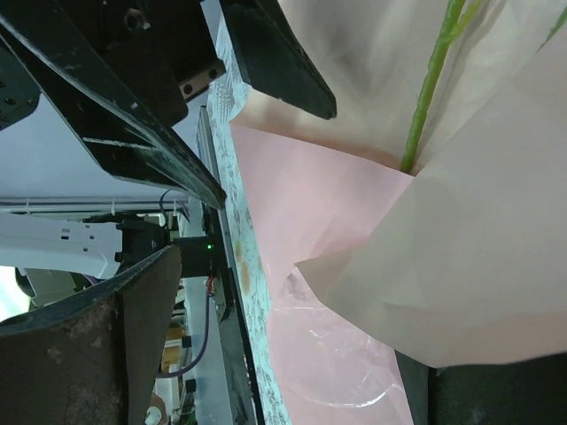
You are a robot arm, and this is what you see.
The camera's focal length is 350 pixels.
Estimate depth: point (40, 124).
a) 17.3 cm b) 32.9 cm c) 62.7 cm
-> c)
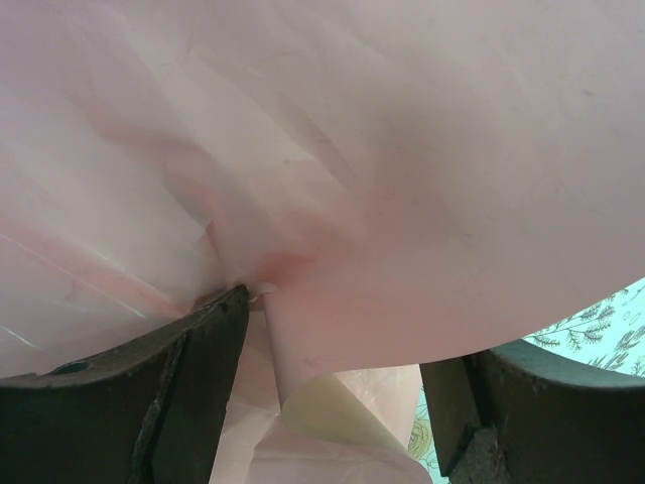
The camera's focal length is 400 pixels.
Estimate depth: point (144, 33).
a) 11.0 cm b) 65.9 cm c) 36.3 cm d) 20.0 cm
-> a)
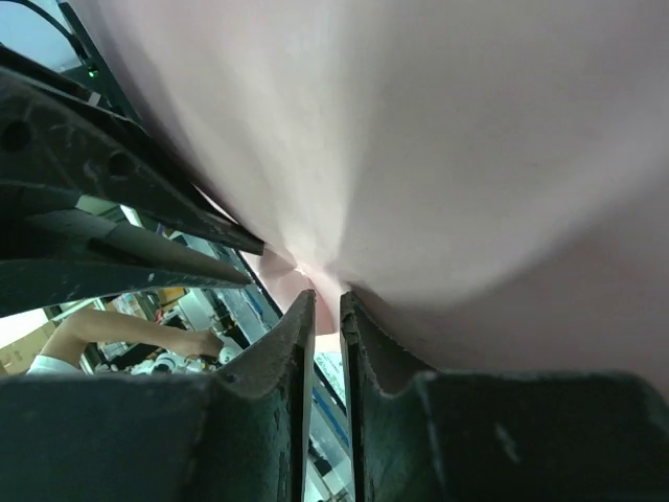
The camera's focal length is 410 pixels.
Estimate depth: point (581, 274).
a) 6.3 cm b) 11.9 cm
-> a)
